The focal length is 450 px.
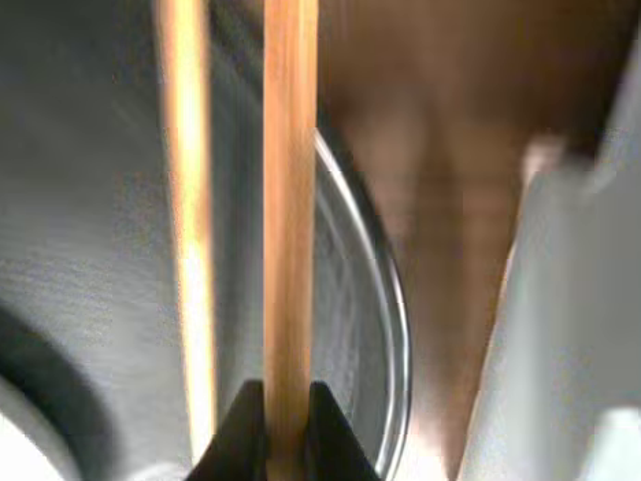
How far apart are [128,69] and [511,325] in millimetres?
137

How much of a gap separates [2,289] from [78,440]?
0.246 feet

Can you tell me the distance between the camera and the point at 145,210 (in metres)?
0.135

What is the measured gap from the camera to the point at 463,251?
13.7 centimetres

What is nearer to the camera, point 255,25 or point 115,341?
point 255,25

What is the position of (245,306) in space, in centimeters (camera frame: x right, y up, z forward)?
(-2.5, -2.2, 14.8)

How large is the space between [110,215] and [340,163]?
75mm

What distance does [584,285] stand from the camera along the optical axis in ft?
0.430

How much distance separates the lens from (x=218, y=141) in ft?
0.421

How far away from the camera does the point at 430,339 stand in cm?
15.1

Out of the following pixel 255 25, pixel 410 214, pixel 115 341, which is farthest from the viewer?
pixel 115 341

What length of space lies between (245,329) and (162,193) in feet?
0.175

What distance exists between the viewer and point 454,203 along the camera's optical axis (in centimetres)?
13.1

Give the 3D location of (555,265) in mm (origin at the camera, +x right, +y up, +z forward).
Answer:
(66, -7, 131)

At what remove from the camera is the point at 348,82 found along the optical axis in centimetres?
11.9

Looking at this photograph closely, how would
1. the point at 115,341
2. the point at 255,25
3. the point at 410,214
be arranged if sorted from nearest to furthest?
1. the point at 255,25
2. the point at 410,214
3. the point at 115,341

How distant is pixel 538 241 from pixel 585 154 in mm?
26

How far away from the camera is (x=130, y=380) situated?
163mm

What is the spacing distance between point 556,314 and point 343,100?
88 millimetres

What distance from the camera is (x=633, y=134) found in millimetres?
115

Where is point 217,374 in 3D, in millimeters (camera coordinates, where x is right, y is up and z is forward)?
(-38, -49, 160)

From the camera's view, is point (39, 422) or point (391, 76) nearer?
point (391, 76)

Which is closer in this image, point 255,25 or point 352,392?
point 255,25
